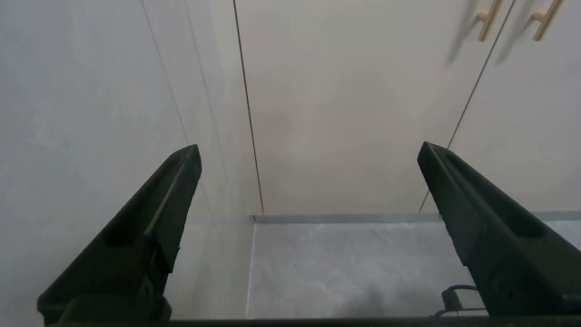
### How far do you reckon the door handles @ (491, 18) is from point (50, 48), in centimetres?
~48.2 cm

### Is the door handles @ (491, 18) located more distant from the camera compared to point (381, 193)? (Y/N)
N

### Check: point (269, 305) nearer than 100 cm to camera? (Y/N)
Y

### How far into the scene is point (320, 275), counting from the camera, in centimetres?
~69.6 cm

